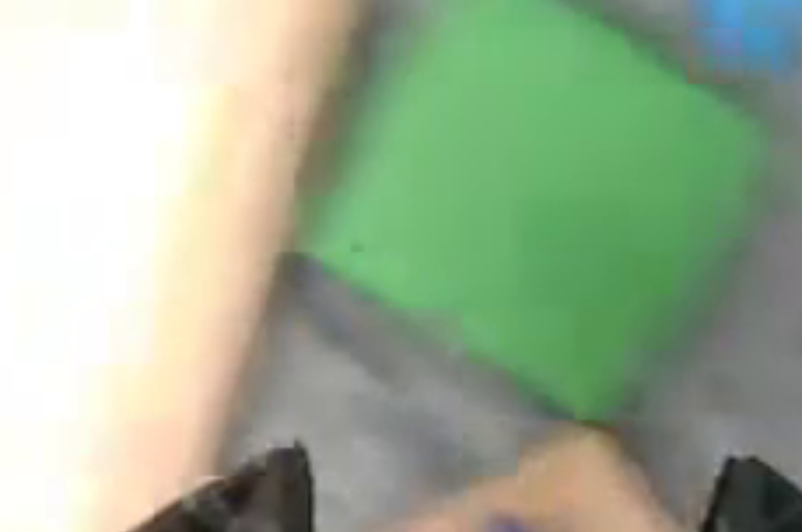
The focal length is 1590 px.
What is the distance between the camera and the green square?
16 centimeters
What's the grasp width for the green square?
4 centimeters
